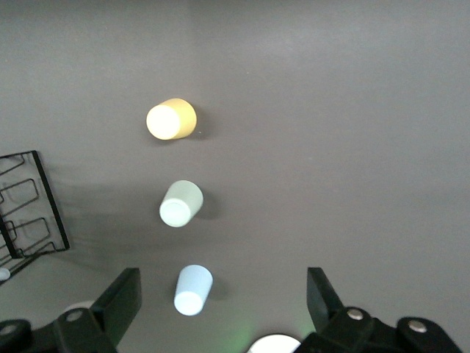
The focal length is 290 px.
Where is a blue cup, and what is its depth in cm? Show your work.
Position in the image: (194, 290)
Opposite edges: (184, 315), (200, 265)
Size in pixels = √((200 - 184)² + (315 - 265)²) = 52 px
Actual size ≈ 10.8 cm
Distance = focal length × actual size / size in pixels = 290 × 10.8 / 52 = 60.2 cm
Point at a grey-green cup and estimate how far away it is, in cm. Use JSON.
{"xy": [181, 204], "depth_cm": 51.1}
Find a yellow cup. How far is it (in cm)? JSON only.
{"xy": [170, 120], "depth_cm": 46.6}
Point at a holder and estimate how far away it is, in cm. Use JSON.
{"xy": [29, 207], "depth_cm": 60.9}
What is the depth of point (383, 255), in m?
0.618
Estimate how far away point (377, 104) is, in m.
0.532
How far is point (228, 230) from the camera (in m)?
0.612
